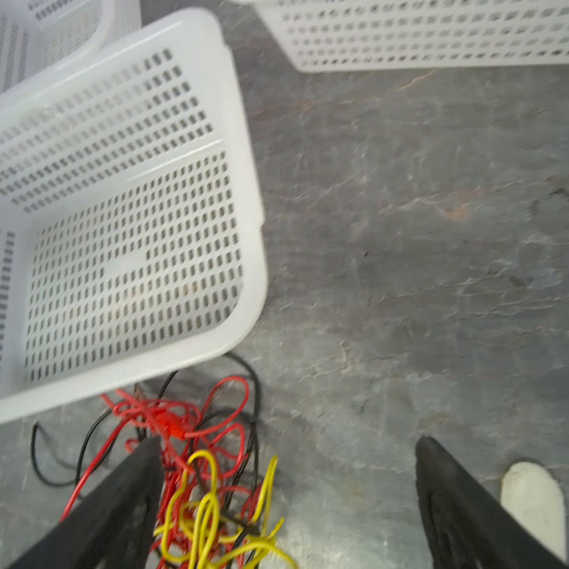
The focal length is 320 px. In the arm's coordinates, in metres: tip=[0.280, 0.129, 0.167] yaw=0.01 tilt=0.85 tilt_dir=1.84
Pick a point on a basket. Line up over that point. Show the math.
Basket: at (69, 267)
Spot straight below the gripper: (345, 419)
Error right in the image ≈ -0.288 m
Error up in the image ≈ 0.142 m
Image right, in the arm's axes = (cos(yaw), sin(yaw)) = (cos(0.01), sin(0.01)) = (1.000, 0.010)
Image up, in the arm's axes = (-sin(yaw), cos(yaw)) = (-0.010, 1.000)
Move = error right * image right + error up * image up = -0.288 * (1.000, 0.010) + 0.142 * (-0.010, 1.000) = (-0.289, 0.139) m
New position = tip + move = (0.280, 0.129) + (-0.289, 0.139) = (-0.009, 0.268) m
Length of the move = sqrt((-0.289)^2 + 0.139^2) = 0.321 m
Lined up before the move (within 0.02 m)? 0.321 >= 0.02, so no
